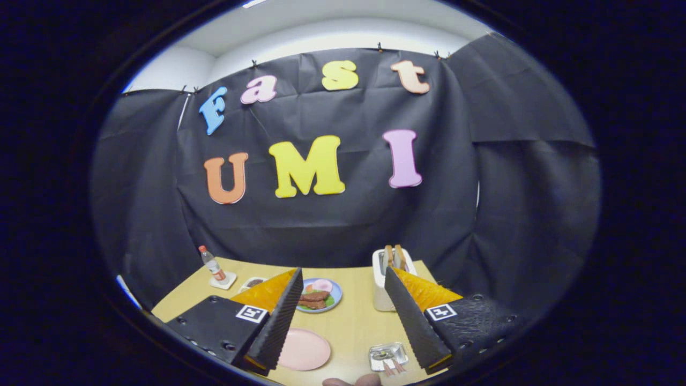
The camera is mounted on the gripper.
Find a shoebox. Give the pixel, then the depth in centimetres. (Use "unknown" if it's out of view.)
unknown
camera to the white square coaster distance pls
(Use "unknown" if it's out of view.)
about 50.4 cm
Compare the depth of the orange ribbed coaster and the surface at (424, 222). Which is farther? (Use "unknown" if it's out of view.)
unknown
